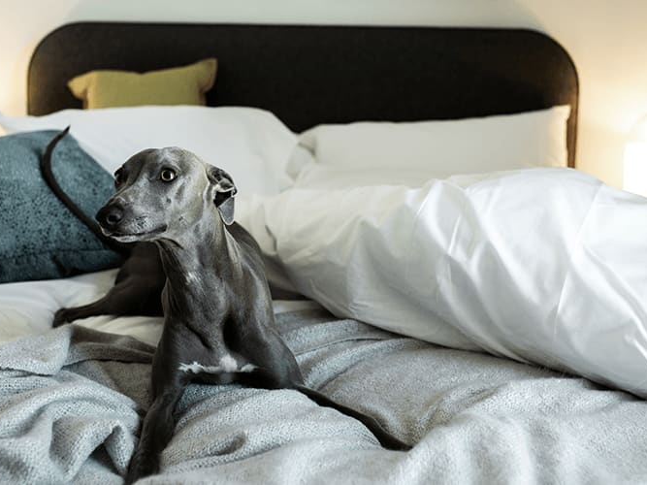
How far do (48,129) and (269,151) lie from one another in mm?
641

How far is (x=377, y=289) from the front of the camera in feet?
5.52

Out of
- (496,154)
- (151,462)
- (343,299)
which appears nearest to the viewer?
(151,462)

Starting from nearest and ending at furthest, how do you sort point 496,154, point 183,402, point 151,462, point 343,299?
point 151,462, point 183,402, point 343,299, point 496,154

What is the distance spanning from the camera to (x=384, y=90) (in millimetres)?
2993

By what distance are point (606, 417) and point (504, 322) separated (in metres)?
0.27

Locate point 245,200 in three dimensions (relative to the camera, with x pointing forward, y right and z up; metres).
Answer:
(2.10, -0.19, 0.10)

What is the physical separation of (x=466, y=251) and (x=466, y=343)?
189 millimetres

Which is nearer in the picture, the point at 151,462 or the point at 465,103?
the point at 151,462

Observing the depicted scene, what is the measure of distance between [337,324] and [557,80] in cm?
169

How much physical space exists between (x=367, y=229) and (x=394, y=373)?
299 mm

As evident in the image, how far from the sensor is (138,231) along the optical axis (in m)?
1.22

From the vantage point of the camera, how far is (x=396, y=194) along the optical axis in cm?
170

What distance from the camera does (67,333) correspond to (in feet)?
5.01

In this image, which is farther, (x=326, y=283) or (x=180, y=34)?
(x=180, y=34)

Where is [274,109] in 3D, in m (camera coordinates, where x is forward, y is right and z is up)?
(2.99, -0.17, 0.45)

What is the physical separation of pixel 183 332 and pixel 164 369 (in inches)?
2.6

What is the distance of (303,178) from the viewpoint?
2.61 meters

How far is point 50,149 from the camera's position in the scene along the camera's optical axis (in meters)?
2.09

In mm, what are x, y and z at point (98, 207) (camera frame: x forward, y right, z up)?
(2064, -532, 84)

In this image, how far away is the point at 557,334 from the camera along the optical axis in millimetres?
1388

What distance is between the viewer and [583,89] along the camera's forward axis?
3.19 m
